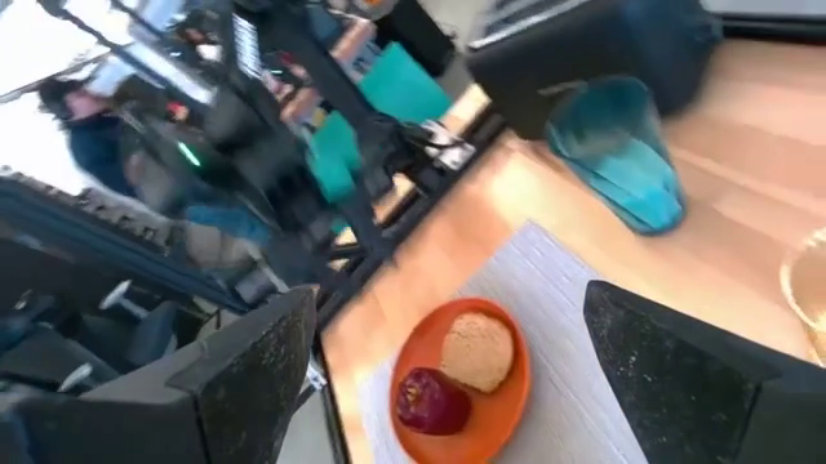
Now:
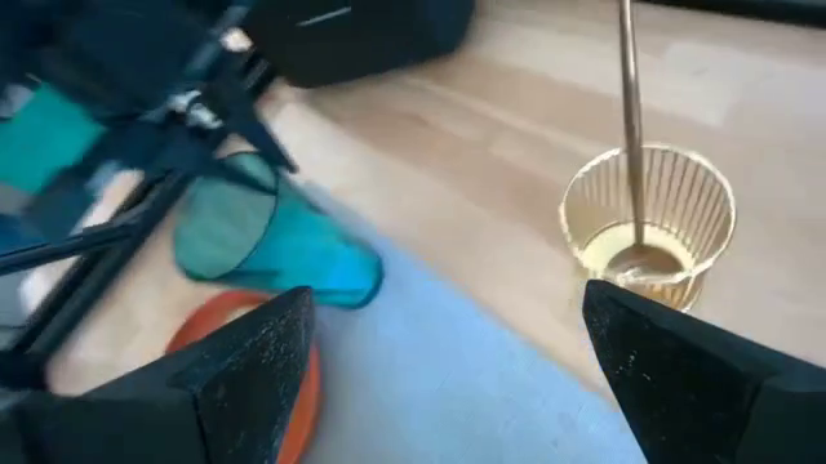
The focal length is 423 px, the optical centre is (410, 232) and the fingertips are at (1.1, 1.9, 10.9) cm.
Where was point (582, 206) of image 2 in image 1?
[814, 275]
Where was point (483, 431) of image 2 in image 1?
out of view
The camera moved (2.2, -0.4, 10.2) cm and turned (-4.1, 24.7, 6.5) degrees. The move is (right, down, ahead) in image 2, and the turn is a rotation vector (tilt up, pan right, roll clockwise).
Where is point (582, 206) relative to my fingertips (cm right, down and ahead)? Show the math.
In image 1: (814, 275)
Lens distortion: small, but the shift is too small to rely on once the turn is undone
Depth ≈ 25.8 cm
Right of the camera = (x - centre x) × depth / focal length = (582 - 410) × 25.8 / 423 = 10.5 cm
Down from the camera = (y - centre y) × depth / focal length = (206 - 232) × 25.8 / 423 = -1.6 cm
Offset = (right, down, depth) - fingertips = (10.5, -1.6, 25.8) - (1.1, 1.9, 10.9) = (9.4, -3.5, 14.9) cm
Between the fingers? no
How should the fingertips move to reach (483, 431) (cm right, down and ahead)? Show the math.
In image 1: out of view, so can't triangulate
Depth ≈ 30.2 cm
Right of the camera = (x - centre x) × depth / focal length = (483 - 410) × 30.2 / 423 = 5.2 cm
Down from the camera = (y - centre y) × depth / focal length = (431 - 232) × 30.2 / 423 = 14.2 cm
Offset = (right, down, depth) - fingertips = (5.2, 14.2, 30.2) - (1.1, 1.9, 10.9) = (4.1, 12.3, 19.3) cm
Between the fingers? no
